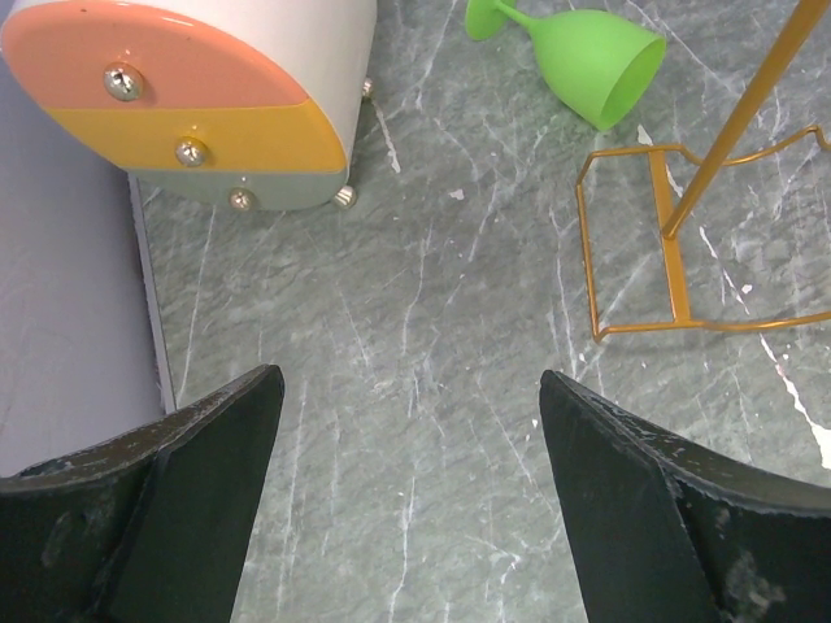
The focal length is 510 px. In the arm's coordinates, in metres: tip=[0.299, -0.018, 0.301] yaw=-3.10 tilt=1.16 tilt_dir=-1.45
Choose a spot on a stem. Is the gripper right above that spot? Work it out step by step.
Stem: pixel (526, 20)
Spot straight below the gripper: (483, 434)
Gap right in the picture ~ 0.056 m
Gap up in the picture ~ 0.373 m
Picture right, in the arm's axes = (cos(yaw), sin(yaw)) = (cos(-3.10), sin(-3.10)) = (-0.999, -0.042)
Picture up, in the arm's axes = (-sin(yaw), cos(yaw)) = (0.042, -0.999)
Move = gap right * picture right + gap up * picture up = 0.056 * (-0.999, -0.042) + 0.373 * (0.042, -0.999) = (-0.040, -0.375) m
Goal = tip + move = (0.299, -0.018) + (-0.040, -0.375) = (0.259, -0.393) m
Distance to move = sqrt((-0.040)**2 + (-0.375)**2) = 0.377 m
Lined up (within 0.02 m)? 0.377 >= 0.02, so no
